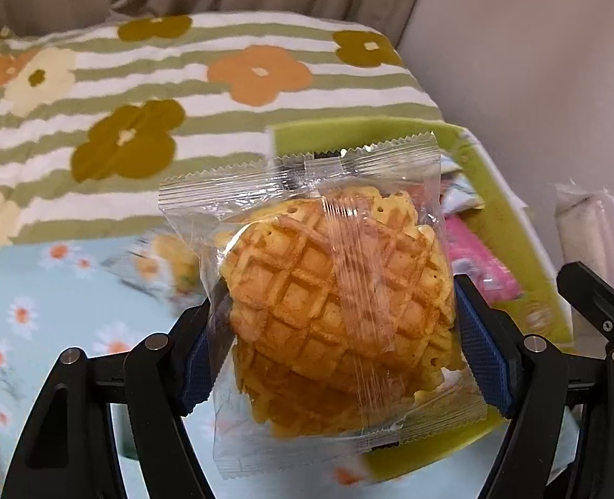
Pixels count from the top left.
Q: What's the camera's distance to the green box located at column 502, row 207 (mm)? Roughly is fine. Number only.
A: 342
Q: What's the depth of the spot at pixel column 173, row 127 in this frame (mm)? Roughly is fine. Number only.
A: 725
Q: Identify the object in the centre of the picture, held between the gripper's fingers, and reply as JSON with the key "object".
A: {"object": "waffles in a clear plastic wrapper"}
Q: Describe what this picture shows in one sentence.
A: A black gripper holds a clear plastic packet of golden waffles above a yellow-green bin with packets in it, on a bed-like surface covered with striped and light blue floral fabric.
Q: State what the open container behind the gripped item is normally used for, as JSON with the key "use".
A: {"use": "holding and storing items"}
